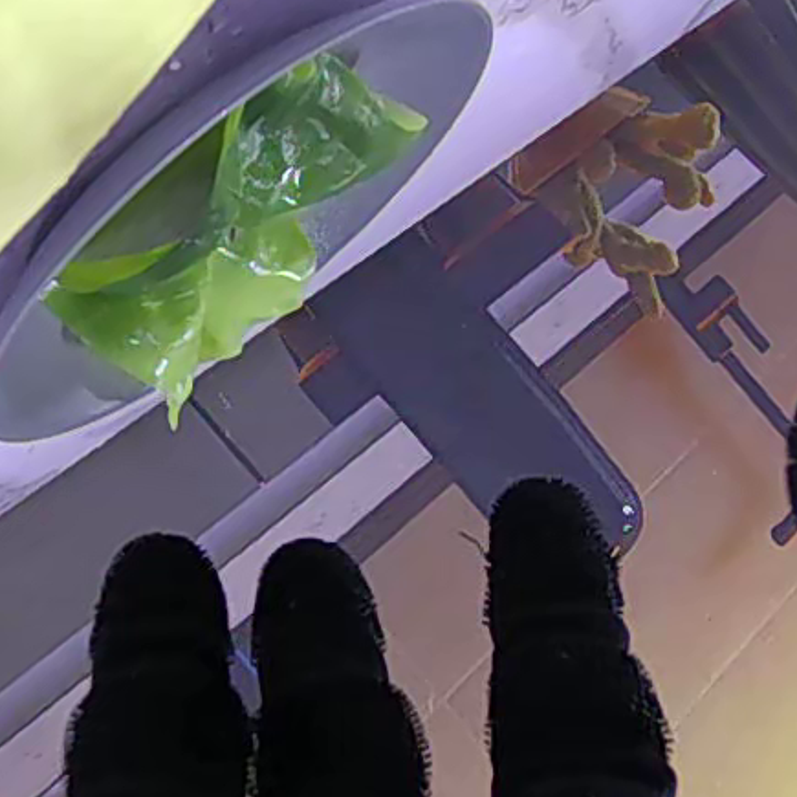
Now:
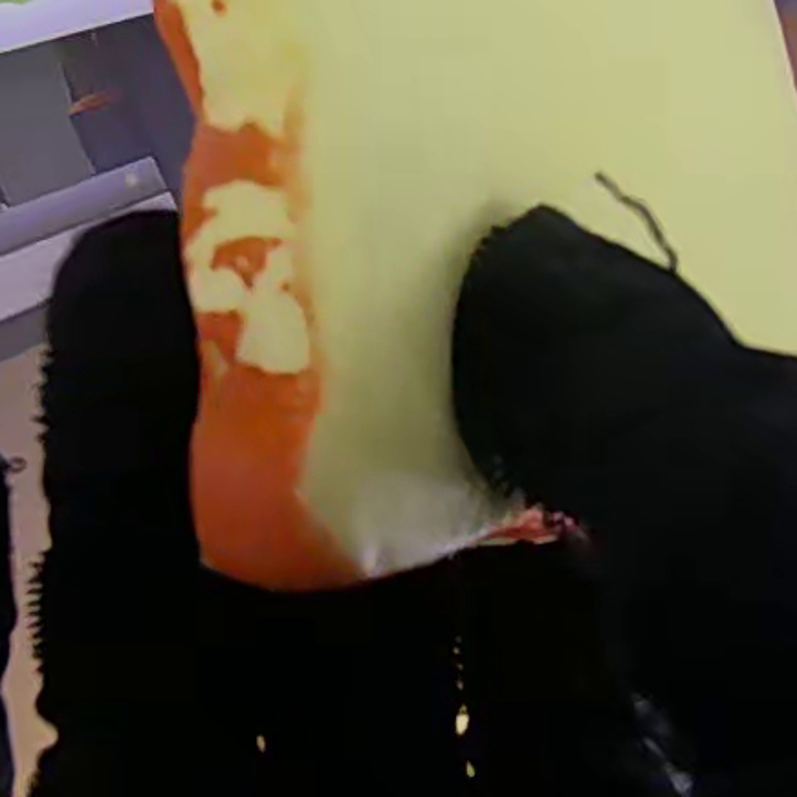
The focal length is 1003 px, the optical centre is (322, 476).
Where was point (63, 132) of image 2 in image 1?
[297, 400]
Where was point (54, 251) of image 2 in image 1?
[312, 507]
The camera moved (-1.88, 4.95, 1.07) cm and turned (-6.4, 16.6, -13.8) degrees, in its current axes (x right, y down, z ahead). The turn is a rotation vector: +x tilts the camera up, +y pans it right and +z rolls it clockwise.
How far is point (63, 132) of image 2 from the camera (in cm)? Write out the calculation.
Same point in image 1: (297, 400)
Lens distortion: small
With the camera's turn undone = (297, 400) rotated by (6.4, -16.6, 13.8) degrees = (30, 239)
Disparity in y = 239 - 132 = 107 px
Pixels from centre = 239 - 476 = -237 px
Depth = (focal length × move down - pixels from centre × move ahead) / disparity = (1003 × 4.95 - (-237) × 1.07) / 107 = (4964.85 - (-253.59)) / 107 = 5218.44 / 107 = 48.8 cm
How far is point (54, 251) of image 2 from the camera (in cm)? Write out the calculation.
Same point in image 1: (312, 507)
Lens distortion: small
With the camera's turn undone = (312, 507) rotated by (6.4, -16.6, 13.8) degrees = (21, 354)
Disparity in y = 354 - 251 = 103 px
Pixels from centre = 354 - 476 = -122 px
Depth = (focal length × move down - pixels from centre × move ahead) / disparity = (1003 × 4.95 - (-122) × 1.07) / 103 = (4964.85 - (-130.54)) / 103 = 5095.39 / 103 = 49.5 cm
